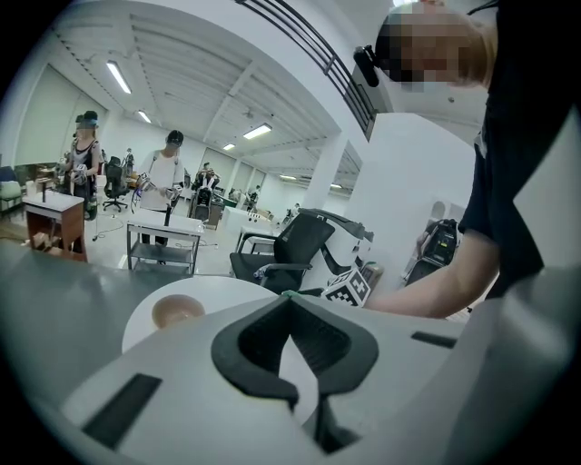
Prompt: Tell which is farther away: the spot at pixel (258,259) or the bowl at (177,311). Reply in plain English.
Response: The spot at pixel (258,259).

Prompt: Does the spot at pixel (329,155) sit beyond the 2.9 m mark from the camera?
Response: No.

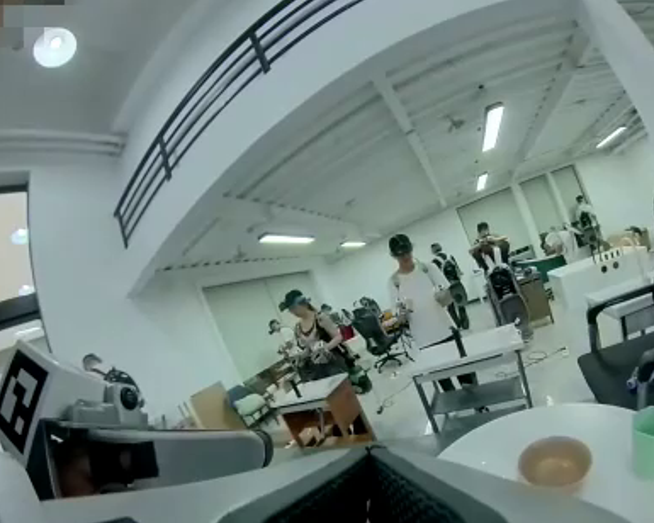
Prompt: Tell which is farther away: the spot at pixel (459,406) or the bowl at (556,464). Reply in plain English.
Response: The spot at pixel (459,406).

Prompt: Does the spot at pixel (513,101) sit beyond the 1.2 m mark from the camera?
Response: Yes.

